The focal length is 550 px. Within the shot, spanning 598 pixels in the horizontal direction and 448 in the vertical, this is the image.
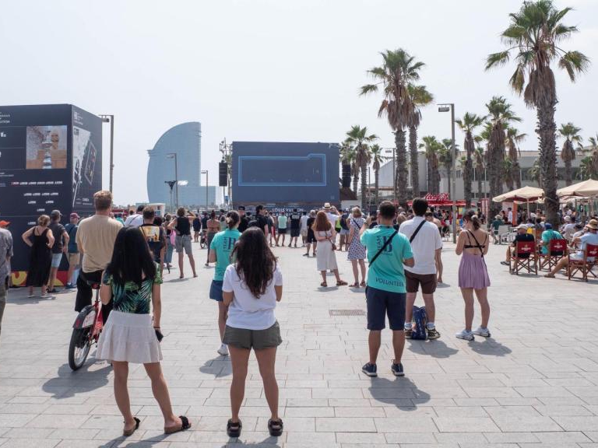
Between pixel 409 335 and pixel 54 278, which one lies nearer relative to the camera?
pixel 409 335

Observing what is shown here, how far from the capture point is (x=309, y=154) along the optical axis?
49.3m

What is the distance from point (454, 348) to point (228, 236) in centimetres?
297

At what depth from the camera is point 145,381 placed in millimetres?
5195

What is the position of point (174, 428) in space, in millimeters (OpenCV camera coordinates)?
(-906, 1497, 3939)

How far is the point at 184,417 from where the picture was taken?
4034 mm

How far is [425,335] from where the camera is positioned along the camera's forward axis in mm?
6915

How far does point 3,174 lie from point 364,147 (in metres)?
46.2

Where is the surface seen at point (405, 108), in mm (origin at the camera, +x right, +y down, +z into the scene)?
(5879, -6426, 30844)

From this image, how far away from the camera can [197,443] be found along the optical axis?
3.75 metres

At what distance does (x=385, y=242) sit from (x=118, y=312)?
2719mm

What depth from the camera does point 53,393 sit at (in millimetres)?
4829

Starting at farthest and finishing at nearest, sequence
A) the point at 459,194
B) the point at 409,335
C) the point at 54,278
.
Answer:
the point at 459,194
the point at 54,278
the point at 409,335

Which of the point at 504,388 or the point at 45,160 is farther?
the point at 45,160

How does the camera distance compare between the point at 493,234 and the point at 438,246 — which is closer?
the point at 438,246

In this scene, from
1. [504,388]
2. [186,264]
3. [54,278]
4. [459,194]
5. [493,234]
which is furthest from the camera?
[459,194]

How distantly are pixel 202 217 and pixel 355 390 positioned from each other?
29929mm

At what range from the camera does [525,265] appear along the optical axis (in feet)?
45.9

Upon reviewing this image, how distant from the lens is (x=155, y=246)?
339 inches

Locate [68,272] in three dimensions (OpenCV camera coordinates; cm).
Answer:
(-495, 105, 1149)

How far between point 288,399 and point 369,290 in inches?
54.5

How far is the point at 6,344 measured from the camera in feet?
21.6

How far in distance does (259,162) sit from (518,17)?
29.7 meters
